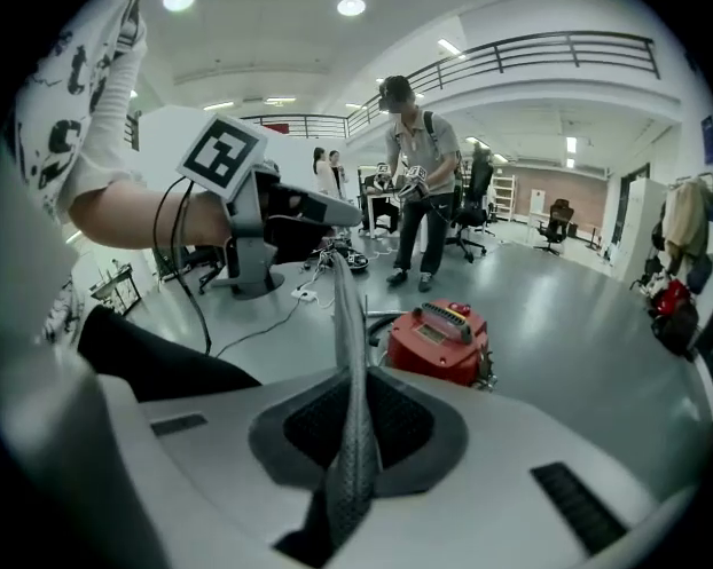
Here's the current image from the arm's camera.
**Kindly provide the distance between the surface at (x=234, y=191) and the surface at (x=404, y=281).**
roughly 149 centimeters

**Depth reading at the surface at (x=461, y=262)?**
173 centimeters from the camera.

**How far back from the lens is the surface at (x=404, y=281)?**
Estimated at 151 centimeters.

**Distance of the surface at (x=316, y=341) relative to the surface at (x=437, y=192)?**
Just about 130 centimeters.

